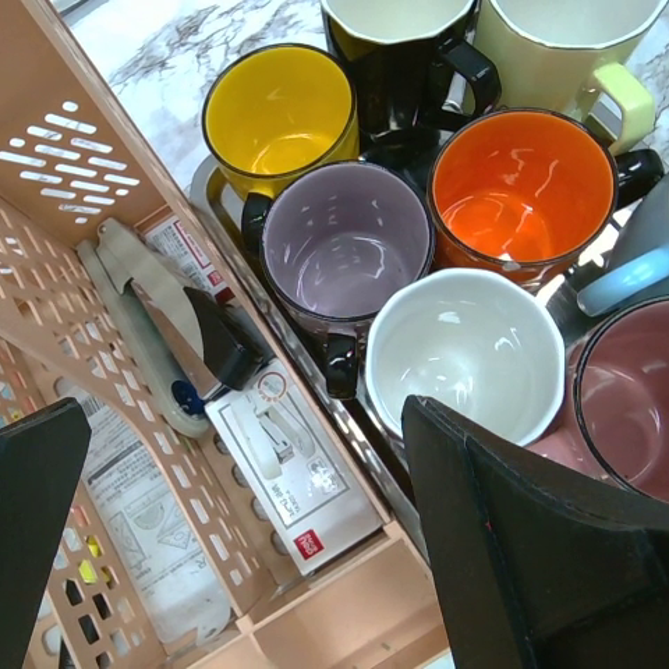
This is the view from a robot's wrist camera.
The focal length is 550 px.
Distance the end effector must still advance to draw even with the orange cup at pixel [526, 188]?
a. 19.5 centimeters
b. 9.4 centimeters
a

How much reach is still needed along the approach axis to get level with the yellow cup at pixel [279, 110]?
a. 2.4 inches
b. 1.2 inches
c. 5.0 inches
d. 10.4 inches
d

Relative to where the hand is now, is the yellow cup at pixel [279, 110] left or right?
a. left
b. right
b

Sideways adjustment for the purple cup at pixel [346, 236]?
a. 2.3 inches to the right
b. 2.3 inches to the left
a

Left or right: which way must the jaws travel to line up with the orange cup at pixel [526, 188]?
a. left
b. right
b

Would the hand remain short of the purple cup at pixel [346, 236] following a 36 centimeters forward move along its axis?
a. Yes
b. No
b

